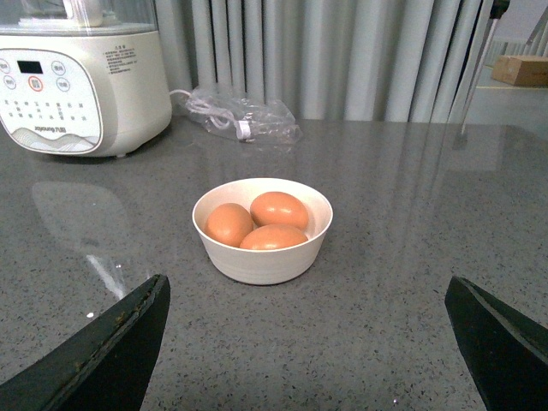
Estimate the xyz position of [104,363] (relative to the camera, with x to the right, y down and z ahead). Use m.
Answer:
(-0.035, 0.032, 0.069)

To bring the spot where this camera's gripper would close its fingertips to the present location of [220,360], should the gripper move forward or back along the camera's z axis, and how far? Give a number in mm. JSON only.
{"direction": "forward", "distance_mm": 120}

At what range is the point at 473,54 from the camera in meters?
0.618

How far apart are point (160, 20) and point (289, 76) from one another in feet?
0.859

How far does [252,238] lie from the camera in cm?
26.8

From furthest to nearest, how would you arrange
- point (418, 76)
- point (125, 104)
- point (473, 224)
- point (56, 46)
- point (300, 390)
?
1. point (418, 76)
2. point (125, 104)
3. point (56, 46)
4. point (473, 224)
5. point (300, 390)

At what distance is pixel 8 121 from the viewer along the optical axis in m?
0.456

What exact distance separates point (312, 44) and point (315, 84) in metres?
0.074

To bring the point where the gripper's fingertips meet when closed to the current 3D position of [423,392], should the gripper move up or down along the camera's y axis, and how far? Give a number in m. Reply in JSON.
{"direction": "down", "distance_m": 0.087}

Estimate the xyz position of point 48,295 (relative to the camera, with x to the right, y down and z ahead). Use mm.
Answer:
(-179, 68, 268)

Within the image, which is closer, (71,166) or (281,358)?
(281,358)

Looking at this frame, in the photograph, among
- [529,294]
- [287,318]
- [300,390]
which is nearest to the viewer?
[300,390]

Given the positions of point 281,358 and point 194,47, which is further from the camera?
point 194,47

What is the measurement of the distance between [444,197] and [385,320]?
22.9 centimetres

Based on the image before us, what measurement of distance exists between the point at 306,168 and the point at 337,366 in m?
0.314

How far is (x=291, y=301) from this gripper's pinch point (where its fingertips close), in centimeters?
17.1

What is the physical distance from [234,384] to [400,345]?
114 millimetres

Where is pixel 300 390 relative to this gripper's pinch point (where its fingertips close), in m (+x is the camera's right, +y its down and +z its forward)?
(0.008, 0.086, 0.103)

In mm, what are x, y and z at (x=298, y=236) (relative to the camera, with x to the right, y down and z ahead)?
(19, 21, 269)

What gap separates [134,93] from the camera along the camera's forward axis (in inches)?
18.48

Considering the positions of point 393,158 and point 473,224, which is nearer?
point 473,224

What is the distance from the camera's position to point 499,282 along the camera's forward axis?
0.934 ft

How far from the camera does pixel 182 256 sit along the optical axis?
31.2 cm

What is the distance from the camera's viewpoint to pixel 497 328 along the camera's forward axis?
0.079 m

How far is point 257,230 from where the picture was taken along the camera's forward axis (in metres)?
0.274

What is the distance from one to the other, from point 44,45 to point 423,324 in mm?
498

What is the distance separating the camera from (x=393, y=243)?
0.331 metres
